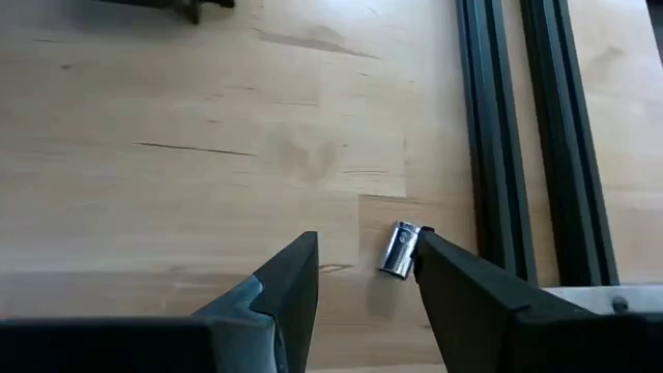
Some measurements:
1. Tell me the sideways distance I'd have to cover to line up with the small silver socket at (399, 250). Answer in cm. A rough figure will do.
2cm right, more or less.
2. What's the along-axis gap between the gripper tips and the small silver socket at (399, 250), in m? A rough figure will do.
0.05m.
